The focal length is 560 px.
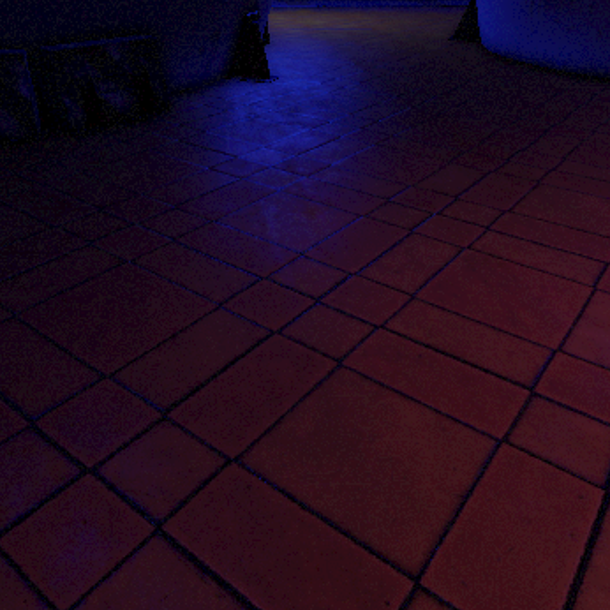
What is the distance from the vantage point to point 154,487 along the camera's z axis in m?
2.34

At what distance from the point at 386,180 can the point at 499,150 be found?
66.9 inches

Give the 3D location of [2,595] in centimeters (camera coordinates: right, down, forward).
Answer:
(-107, 102, 191)

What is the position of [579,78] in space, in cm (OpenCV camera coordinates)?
(452, -378, 983)

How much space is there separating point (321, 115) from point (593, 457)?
18.9 feet

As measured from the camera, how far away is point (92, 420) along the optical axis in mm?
2629

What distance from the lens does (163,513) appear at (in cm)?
224

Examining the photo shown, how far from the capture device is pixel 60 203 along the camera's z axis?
4.69m

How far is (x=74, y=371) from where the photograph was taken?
2915 mm

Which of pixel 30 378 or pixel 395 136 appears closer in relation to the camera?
pixel 30 378

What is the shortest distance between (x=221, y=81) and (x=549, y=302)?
6836 millimetres

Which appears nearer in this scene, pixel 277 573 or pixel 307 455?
pixel 277 573

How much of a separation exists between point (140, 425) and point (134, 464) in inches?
9.2

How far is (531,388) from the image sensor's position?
305cm

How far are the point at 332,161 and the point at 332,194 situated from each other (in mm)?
906

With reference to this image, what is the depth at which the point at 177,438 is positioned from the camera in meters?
2.58

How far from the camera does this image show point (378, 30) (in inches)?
557

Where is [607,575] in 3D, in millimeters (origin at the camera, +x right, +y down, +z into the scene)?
(1092, 991, 2189)

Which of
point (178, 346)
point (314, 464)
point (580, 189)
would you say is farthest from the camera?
point (580, 189)

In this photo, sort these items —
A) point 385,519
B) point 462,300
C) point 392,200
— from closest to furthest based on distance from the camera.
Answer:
point 385,519
point 462,300
point 392,200

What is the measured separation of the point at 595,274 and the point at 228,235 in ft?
8.64

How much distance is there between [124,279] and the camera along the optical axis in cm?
372

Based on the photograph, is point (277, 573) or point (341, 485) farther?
point (341, 485)
